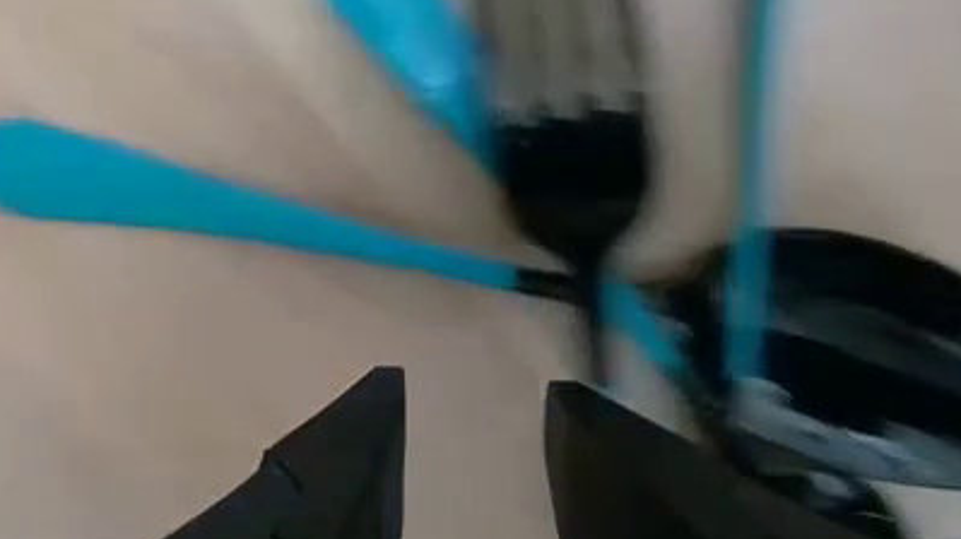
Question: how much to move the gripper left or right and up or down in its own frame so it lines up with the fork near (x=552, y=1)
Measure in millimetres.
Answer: 13 right, 51 up

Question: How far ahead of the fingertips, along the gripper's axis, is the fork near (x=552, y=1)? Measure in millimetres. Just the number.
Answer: 40

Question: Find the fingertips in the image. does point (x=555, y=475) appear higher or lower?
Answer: lower

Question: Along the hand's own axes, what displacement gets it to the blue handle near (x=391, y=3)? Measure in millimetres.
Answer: 14 left, 50 up, 44 forward

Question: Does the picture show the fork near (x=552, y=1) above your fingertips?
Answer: yes

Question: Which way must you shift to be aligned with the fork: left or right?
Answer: right

